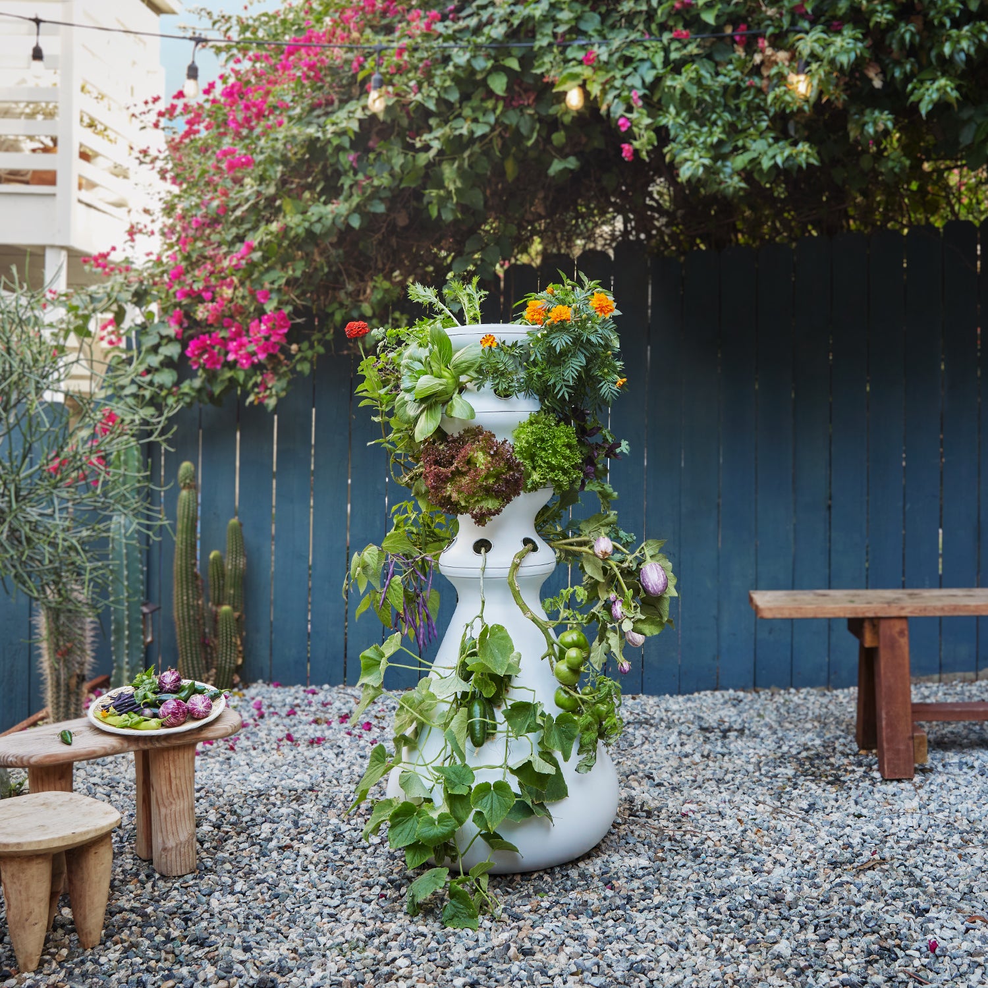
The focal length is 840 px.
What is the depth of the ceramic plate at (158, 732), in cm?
218.4
